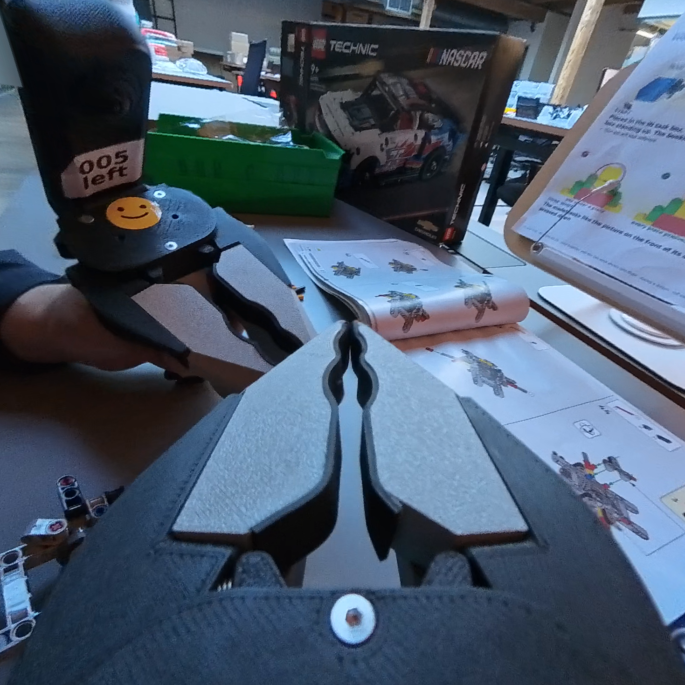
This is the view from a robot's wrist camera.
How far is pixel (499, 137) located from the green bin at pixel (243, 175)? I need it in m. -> 2.126 m
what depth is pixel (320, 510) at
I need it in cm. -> 6.9 cm
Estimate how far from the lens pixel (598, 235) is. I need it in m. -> 0.387 m
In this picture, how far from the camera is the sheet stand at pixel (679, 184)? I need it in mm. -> 352 mm
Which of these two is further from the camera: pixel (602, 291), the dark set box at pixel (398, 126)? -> the dark set box at pixel (398, 126)
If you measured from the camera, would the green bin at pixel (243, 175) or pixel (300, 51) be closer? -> the green bin at pixel (243, 175)
